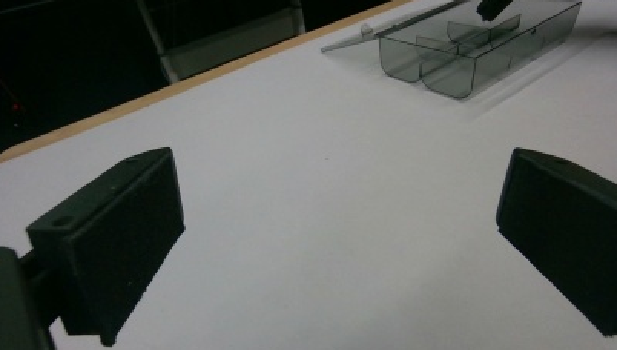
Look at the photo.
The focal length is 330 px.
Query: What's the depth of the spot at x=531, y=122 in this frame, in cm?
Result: About 28.3 cm.
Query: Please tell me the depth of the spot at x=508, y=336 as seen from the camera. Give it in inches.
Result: About 6.3 in.
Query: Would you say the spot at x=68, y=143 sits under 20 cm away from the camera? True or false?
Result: False.
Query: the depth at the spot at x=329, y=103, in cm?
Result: About 37.3 cm.
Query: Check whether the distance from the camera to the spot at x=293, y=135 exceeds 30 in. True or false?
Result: False.
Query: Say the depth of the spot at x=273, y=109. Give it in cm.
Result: About 38.5 cm.
